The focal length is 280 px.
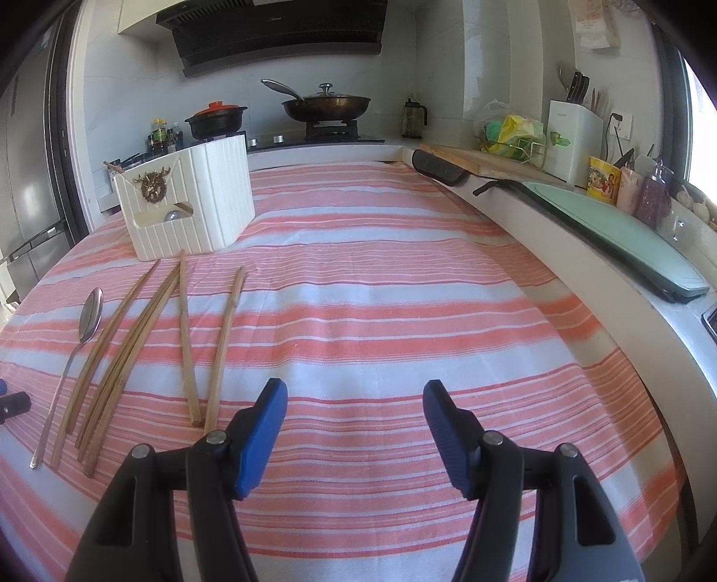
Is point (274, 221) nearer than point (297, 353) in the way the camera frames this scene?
No

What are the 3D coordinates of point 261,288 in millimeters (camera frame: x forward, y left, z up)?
(225, 78, 17)

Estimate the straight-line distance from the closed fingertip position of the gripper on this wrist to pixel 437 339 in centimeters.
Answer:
7.4

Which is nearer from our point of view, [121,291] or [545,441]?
[545,441]

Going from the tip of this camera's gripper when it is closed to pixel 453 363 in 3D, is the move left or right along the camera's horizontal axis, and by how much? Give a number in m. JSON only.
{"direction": "right", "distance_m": 0.060}

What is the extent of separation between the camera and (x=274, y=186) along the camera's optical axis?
0.489 metres

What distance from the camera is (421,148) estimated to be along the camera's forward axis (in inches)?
21.97

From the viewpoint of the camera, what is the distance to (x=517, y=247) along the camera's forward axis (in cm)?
28.2

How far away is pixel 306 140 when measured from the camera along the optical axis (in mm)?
765

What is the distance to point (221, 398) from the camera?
142mm

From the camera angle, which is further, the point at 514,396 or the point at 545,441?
the point at 514,396

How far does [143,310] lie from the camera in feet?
0.656

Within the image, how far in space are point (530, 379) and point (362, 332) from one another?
0.381 ft

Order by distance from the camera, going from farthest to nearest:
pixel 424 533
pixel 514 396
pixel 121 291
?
pixel 121 291 → pixel 514 396 → pixel 424 533

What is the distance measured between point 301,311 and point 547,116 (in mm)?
902

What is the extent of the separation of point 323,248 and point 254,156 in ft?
1.834

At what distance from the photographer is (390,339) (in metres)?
0.178

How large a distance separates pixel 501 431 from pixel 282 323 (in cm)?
15.7

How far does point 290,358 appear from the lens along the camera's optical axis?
0.165 m

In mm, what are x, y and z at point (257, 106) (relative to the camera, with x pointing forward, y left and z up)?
(949, 441, 930)

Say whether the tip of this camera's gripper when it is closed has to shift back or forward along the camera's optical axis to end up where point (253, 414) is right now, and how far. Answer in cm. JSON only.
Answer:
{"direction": "back", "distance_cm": 4.4}

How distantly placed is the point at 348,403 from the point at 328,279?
0.119m

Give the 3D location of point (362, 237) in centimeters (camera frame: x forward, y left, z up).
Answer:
(29.3, -1.0, 7.8)

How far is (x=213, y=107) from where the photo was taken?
2.335 ft

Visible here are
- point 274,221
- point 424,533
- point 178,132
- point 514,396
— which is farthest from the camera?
point 178,132

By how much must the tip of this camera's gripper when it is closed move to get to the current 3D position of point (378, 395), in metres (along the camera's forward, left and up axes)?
(0.015, -0.012, -0.011)

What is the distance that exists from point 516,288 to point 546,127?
745 mm
